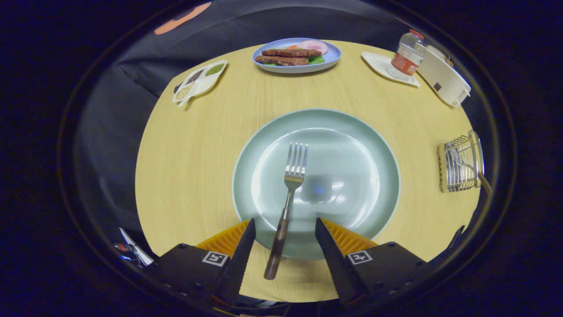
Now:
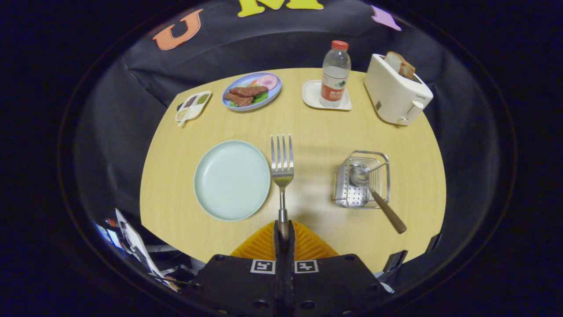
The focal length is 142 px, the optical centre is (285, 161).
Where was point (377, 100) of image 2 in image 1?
[434, 81]
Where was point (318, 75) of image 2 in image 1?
[365, 49]
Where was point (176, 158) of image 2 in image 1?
[180, 156]
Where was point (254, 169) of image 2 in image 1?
[360, 160]
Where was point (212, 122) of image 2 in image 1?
[240, 92]
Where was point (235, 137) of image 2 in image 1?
[297, 108]
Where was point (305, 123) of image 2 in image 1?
[390, 95]
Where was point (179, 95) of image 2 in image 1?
[175, 78]
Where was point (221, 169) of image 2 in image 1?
[292, 166]
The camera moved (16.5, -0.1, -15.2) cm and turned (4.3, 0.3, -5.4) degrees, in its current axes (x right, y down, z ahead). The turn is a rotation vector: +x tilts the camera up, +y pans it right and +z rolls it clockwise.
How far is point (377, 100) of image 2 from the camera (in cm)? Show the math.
Same point in image 1: (434, 81)
Lens distortion: too large to triangulate
Depth ≈ 30.5 cm
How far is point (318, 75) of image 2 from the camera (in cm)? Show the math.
Same point in image 1: (365, 49)
Lens distortion: too large to triangulate
Depth ≈ 42.3 cm
